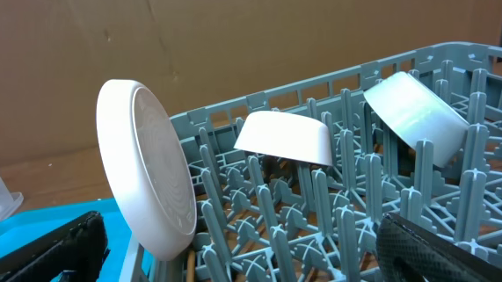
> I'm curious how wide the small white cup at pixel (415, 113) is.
5.2 centimeters
